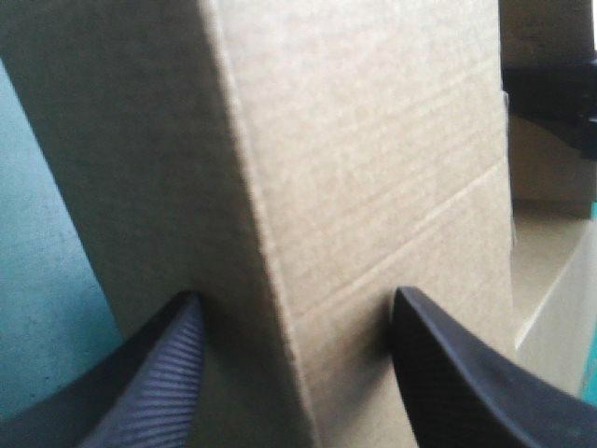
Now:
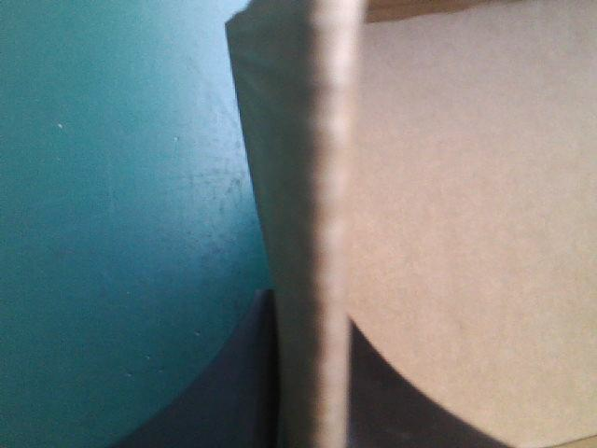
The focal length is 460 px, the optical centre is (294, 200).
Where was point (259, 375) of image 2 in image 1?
on the gripper
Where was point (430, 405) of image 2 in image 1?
on the gripper
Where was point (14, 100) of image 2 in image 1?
out of view
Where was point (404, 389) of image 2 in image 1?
on the gripper
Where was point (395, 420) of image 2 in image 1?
on the gripper
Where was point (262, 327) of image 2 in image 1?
on the gripper
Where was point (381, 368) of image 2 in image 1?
on the gripper
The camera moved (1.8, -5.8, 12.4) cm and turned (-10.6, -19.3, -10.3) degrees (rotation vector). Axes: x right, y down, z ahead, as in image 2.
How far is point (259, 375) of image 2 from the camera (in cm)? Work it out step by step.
Match in image 1: it moves with the camera, so can't triangulate
Depth ≈ 7.8 cm
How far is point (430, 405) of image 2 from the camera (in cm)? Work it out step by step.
Match in image 1: it moves with the camera, so can't triangulate
Depth ≈ 6.9 cm
